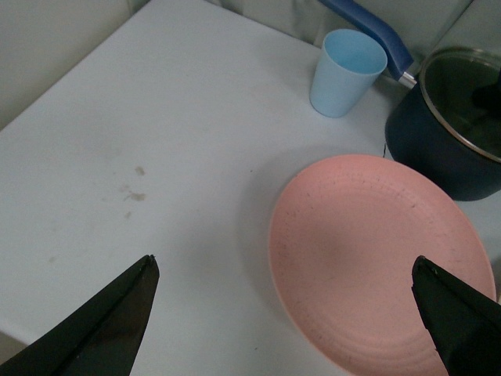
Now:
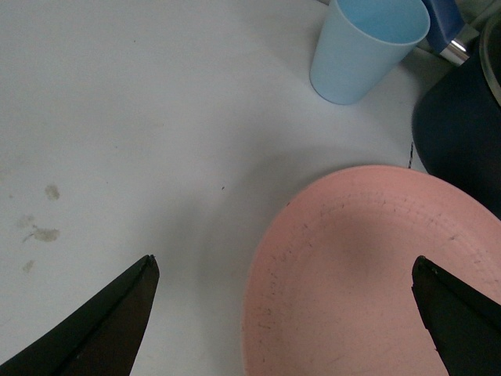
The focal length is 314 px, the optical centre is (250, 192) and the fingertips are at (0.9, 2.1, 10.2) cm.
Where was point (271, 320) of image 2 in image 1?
[286, 252]
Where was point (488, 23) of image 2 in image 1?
[427, 60]
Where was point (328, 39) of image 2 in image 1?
[320, 72]
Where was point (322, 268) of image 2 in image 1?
[320, 222]
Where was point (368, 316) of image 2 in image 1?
[352, 253]
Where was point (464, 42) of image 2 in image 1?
[413, 73]
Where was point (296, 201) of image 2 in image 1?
[301, 176]
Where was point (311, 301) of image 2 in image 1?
[313, 243]
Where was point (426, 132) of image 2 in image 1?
[393, 135]
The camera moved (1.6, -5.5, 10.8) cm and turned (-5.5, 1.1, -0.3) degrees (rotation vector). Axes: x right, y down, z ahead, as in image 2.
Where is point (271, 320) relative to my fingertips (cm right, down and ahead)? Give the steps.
In image 1: (286, 252)
Lens distortion: small
Without the rotation = (286, 252) rotated by (5.5, -1.1, 0.3) degrees = (279, 221)
Disparity in y = 221 - 320 = -99 px
Pixels from centre = 221 - 192 = 29 px
Depth = (focal length × move down - pixels from centre × move ahead) / disparity = (314 × (-5.5) - 29 × 10.8) / (-99) = (-1727 - 313.2) / (-99) = -2040.2 / (-99) = 20.6 cm
Right of the camera = (x - centre x) × depth / focal length = (271 - 250) × 20.6 / 314 = 1.4 cm
Down from the camera = (y - centre y) × depth / focal length = (320 - 192) × 20.6 / 314 = 8.4 cm
From the fingertips = (right, down, depth) - fingertips = (1.4, 8.4, 20.6) - (0.9, 2.1, 10.2) = (0.5, 6.3, 10.4) cm
Is that point where the fingertips would close? no
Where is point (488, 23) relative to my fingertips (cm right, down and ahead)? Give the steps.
In image 1: (427, 60)
Lens distortion: small
Without the rotation = (427, 60) rotated by (5.5, -1.1, 0.3) degrees = (428, 26)
Disparity in x = 428 - 488 = -60 px
Pixels from centre = 428 - 250 = 178 px
Depth = (focal length × move right - pixels from centre × move ahead) / disparity = (314 × 1.6 - 178 × 10.8) / (-60) = (502.4 - 1922.4) / (-60) = -1420 / (-60) = 23.7 cm
Right of the camera ≈ 18.2 cm
Down from the camera ≈ -12.9 cm
From the fingertips = (right, down, depth) - fingertips = (18.2, -12.9, 23.7) - (0.9, 2.1, 10.2) = (17.3, -15.0, 13.5) cm
Is that point where the fingertips would close? no
